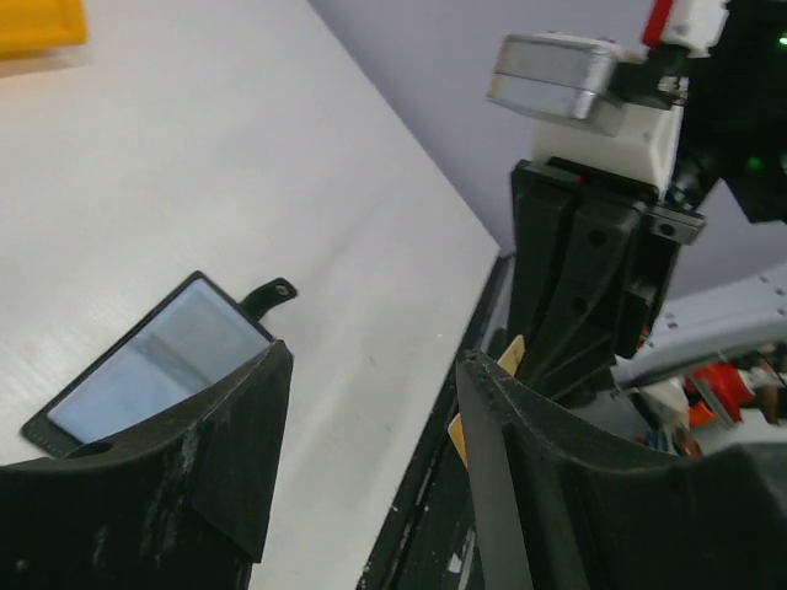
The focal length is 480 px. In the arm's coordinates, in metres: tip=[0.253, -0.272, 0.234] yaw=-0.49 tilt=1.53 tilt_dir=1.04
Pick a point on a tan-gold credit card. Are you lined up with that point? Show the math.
Tan-gold credit card: pixel (512, 357)
Going straight down, the gripper lands at: (135, 499)
Error right in the picture ≈ 0.088 m
Error up in the picture ≈ 0.038 m
Picture right, in the arm's axes = (cos(yaw), sin(yaw)) = (cos(-0.49), sin(-0.49)) = (0.882, -0.471)
Picture up, in the arm's axes = (-sin(yaw), cos(yaw)) = (0.471, 0.882)
Move = error right × picture right + error up × picture up = 0.088 × (0.882, -0.471) + 0.038 × (0.471, 0.882) = (0.096, -0.008) m
Goal = tip + move = (0.253, -0.272) + (0.096, -0.008) = (0.349, -0.280) m
Distance to move = √(0.096² + (-0.008)²) = 0.096 m
Lined up (within 0.02 m)? 0.096 ≥ 0.02, so no
